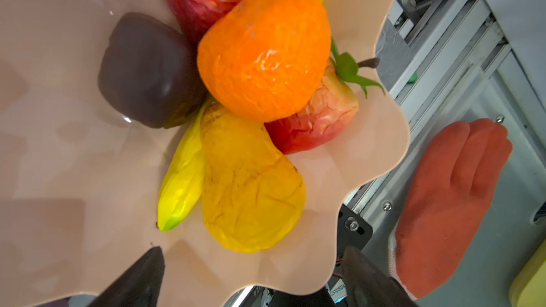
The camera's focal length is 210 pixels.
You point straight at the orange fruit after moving 0.4 cm right and 8.2 cm up.
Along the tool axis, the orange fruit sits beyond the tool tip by 2.0 cm.
